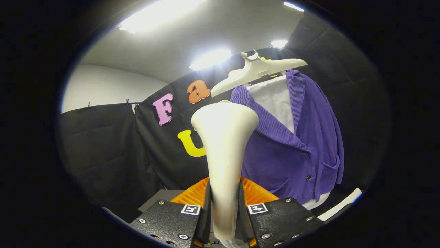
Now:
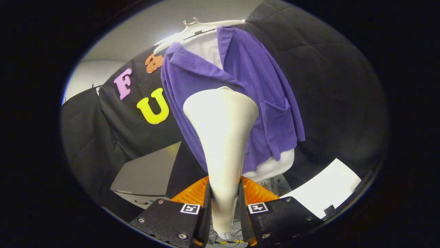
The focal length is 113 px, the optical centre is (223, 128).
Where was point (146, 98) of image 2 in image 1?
[188, 130]
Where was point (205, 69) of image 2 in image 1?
[280, 131]
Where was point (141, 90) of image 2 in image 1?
[183, 121]
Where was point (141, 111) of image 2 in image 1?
[181, 142]
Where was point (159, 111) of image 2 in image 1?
[201, 146]
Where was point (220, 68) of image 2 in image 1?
[292, 131]
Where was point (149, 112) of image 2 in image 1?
[191, 145]
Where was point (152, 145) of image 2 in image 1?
[189, 176]
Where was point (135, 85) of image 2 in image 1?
[177, 113]
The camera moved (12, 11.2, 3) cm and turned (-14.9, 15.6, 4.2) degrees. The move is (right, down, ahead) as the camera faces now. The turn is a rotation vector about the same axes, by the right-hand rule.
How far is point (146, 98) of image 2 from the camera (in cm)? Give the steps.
Same point in image 1: (188, 130)
Lens distortion: too large to triangulate
Estimated depth ≈ 79.3 cm
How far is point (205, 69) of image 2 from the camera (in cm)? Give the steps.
Same point in image 1: (280, 131)
Lens distortion: too large to triangulate
Estimated depth ≈ 26.6 cm
